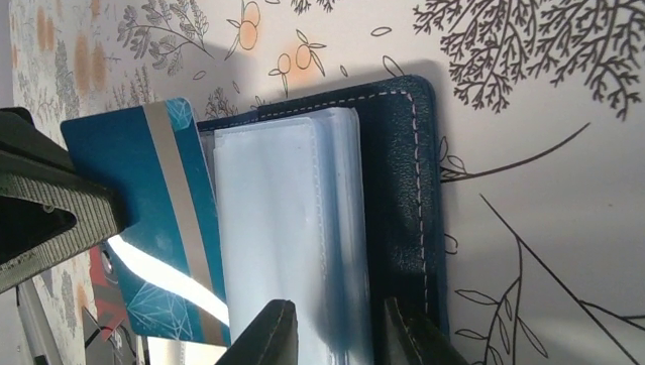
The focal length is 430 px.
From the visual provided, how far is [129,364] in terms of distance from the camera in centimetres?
27.0

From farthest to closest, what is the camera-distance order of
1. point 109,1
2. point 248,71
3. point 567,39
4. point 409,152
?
point 109,1 > point 248,71 > point 409,152 > point 567,39

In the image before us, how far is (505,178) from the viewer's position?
0.255 ft

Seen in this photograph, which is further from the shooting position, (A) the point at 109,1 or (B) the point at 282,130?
(A) the point at 109,1

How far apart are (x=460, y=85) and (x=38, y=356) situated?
0.62m

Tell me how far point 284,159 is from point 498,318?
5.8cm

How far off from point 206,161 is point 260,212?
34mm

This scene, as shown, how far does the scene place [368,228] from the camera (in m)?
0.10

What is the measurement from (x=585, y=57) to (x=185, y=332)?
0.15 m

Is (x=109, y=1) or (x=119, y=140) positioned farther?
(x=109, y=1)

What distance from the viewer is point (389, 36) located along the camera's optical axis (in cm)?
9.5

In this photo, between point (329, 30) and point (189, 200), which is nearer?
point (329, 30)

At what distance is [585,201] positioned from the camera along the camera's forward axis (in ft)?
0.22

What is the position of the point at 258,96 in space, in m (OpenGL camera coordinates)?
(-0.020, 0.027, -0.137)

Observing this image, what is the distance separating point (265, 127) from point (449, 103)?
46 mm

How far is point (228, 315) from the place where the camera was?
138 mm

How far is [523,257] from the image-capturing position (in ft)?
0.25

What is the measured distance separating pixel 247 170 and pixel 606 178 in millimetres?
83

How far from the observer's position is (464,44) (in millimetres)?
81

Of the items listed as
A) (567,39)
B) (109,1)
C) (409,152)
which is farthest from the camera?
(109,1)

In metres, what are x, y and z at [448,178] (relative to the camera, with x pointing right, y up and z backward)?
(0.026, 0.001, -0.087)

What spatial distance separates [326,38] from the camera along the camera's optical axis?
11.0cm

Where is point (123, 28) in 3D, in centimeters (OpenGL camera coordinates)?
(-10.4, 8.1, -22.7)
